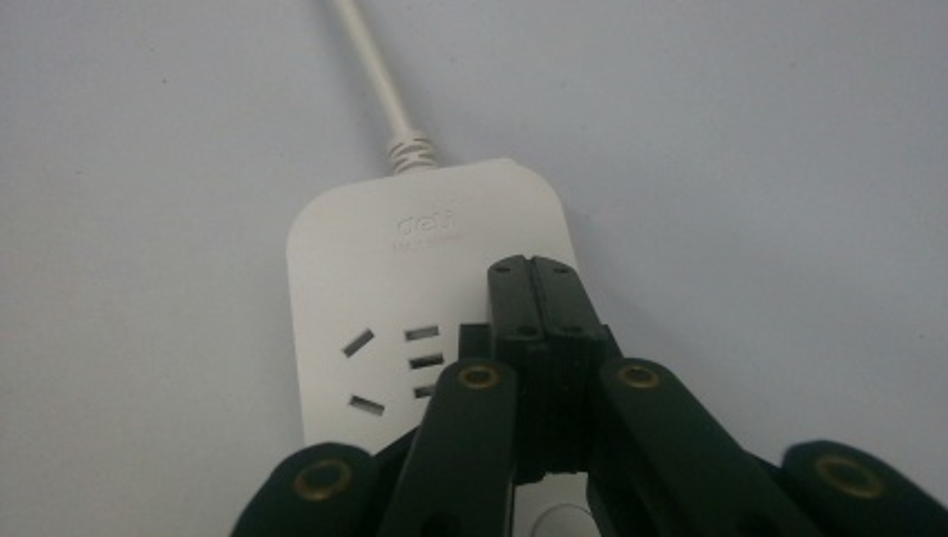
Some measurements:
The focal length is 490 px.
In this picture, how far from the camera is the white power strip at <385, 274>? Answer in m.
0.11
